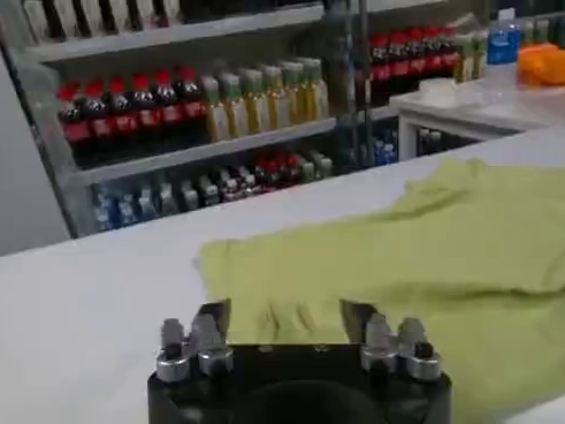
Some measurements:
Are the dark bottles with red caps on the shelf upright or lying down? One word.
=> Upright
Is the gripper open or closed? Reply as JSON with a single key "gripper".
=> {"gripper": "open"}
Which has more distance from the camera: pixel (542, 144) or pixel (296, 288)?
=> Pixel (542, 144).
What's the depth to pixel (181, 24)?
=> 111.4 centimetres.
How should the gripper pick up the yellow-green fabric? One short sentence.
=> Pinch it gently at an edge and lift slowly so it doesn't bunch up.
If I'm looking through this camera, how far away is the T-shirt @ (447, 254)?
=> 37.2 centimetres.
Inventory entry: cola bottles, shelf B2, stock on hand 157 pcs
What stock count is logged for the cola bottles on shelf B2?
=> 157 pcs
